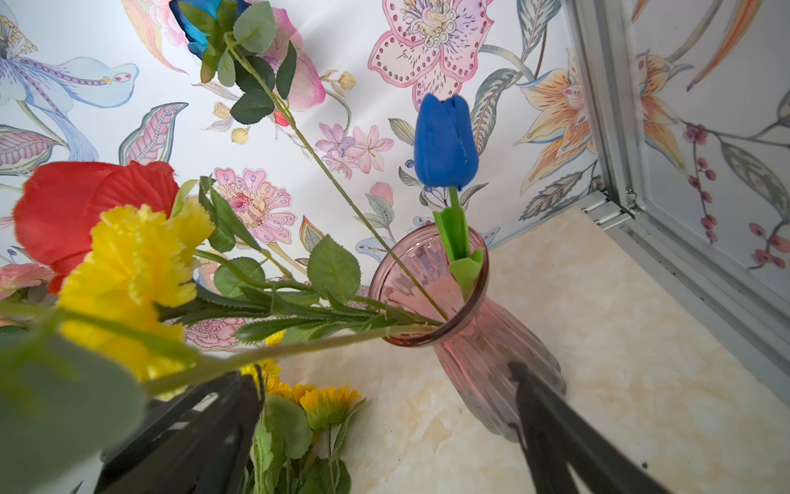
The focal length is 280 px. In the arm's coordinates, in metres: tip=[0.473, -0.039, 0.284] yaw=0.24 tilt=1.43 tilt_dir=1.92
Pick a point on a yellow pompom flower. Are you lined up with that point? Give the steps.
Yellow pompom flower: pixel (127, 273)
Where the gripper would land if lowered straight down: below the image
Gap right in the image ≈ -0.052 m
Gap up in the image ≈ 0.019 m
Image right, in the arm's axes = (cos(yaw), sin(yaw)) = (cos(0.24), sin(0.24)) = (0.971, 0.238)
Image up, in the arm's axes = (-sin(yaw), cos(yaw)) = (-0.238, 0.971)
Move = gap right × image right + gap up × image up = -0.052 × (0.971, 0.238) + 0.019 × (-0.238, 0.971) = (-0.055, 0.006) m
New position = tip + move = (0.473, -0.039) + (-0.055, 0.006) = (0.418, -0.033) m
Length of the move = √((-0.055)² + 0.006²) = 0.055 m
Lined up (within 0.02 m)? 0.055 ≥ 0.02, so no
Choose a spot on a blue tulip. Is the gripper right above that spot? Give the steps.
Blue tulip: pixel (446, 144)
Where the gripper would land if lowered straight down: below the image
Gap right in the image ≈ 0.052 m
Gap up in the image ≈ 0.086 m
Image right, in the arm's axes = (cos(yaw), sin(yaw)) = (cos(0.24), sin(0.24)) = (0.971, 0.238)
Image up, in the arm's axes = (-sin(yaw), cos(yaw)) = (-0.238, 0.971)
Move = gap right × image right + gap up × image up = 0.052 × (0.971, 0.238) + 0.086 × (-0.238, 0.971) = (0.030, 0.096) m
New position = tip + move = (0.473, -0.039) + (0.030, 0.096) = (0.503, 0.057) m
Length of the move = √(0.030² + 0.096²) = 0.101 m
Lined up (within 0.02 m)? 0.101 ≥ 0.02, so no
